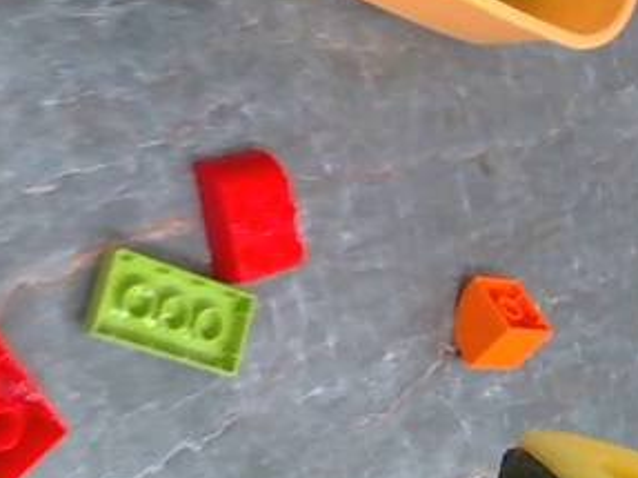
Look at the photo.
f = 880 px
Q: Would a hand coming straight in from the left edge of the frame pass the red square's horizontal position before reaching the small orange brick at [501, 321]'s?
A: yes
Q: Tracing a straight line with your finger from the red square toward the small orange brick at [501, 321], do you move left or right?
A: right
